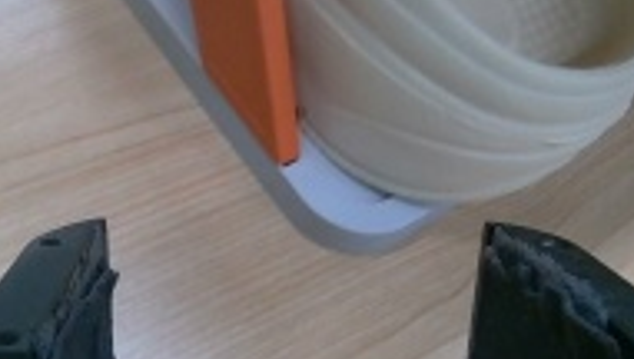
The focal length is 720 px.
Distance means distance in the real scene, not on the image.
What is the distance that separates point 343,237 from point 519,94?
0.184 feet

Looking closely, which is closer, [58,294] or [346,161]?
[58,294]

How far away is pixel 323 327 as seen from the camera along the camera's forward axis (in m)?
0.185

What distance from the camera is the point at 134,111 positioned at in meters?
0.203

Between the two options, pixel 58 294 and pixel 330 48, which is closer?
pixel 58 294

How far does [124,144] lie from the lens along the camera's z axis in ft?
0.645

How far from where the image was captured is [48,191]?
0.597ft

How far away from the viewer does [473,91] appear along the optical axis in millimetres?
167

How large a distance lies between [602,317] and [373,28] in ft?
0.343

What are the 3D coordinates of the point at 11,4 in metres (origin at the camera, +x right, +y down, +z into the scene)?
(-0.090, -0.052, 0.210)

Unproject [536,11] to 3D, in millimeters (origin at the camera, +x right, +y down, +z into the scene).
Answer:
(56, -43, 205)

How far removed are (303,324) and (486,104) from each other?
0.225 ft

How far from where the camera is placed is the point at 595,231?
23.0cm

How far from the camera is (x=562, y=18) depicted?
203mm

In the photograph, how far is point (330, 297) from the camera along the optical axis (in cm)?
19.0

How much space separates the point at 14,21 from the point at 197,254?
0.090 metres

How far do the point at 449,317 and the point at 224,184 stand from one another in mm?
71

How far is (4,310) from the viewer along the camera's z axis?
0.247 ft

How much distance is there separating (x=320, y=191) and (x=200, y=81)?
0.155 feet

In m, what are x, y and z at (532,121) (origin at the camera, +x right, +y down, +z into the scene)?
(0.047, -0.012, 0.171)
